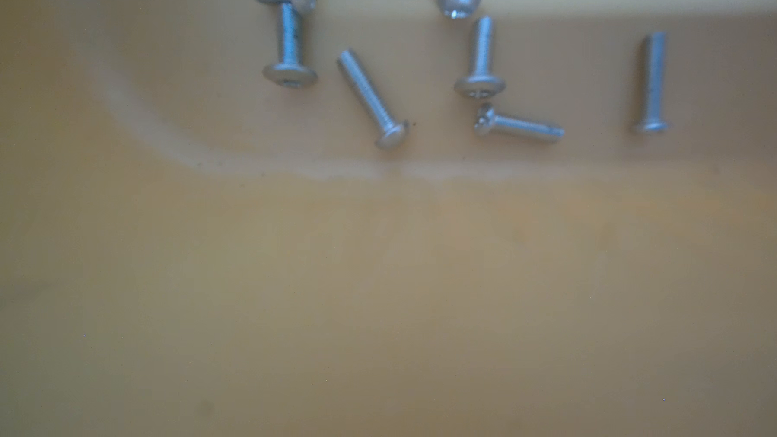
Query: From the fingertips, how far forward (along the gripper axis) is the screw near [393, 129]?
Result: Around 0.4 inches.
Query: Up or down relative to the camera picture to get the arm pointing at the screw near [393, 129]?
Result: Up.
